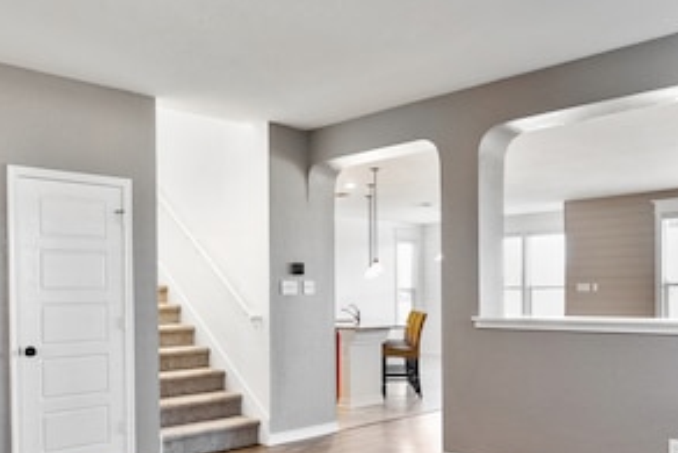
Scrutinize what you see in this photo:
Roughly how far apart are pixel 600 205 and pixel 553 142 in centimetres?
412

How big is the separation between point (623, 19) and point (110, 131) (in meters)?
3.44

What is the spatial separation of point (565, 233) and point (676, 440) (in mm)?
7352

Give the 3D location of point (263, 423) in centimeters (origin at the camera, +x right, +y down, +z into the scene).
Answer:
(-64, 170, 586)

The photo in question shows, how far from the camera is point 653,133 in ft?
21.7

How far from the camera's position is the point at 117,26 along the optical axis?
4023mm

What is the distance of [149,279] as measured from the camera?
206 inches

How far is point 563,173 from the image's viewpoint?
8546 mm

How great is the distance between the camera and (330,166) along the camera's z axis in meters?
6.37

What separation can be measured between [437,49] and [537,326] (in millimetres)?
1877

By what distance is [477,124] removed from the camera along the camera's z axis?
5.03 metres

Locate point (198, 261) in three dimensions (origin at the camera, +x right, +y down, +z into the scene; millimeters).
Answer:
(-1344, 358, 6777)

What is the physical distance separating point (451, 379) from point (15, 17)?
354cm

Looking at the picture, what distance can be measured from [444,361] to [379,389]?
3289 millimetres

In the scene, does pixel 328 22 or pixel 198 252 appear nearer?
pixel 328 22

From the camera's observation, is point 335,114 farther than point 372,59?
Yes

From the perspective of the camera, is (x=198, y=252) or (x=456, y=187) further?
(x=198, y=252)

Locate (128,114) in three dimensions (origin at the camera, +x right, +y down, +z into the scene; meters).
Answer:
(-1.52, -0.79, 5.27)

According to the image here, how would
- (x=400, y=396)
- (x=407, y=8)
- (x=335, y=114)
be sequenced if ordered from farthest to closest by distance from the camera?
(x=400, y=396) > (x=335, y=114) > (x=407, y=8)

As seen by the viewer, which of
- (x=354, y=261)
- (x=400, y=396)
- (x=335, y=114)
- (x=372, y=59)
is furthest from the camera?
(x=354, y=261)

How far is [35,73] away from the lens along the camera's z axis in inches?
190

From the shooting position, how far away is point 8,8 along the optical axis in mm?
3797

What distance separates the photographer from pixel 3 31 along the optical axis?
4.11 m
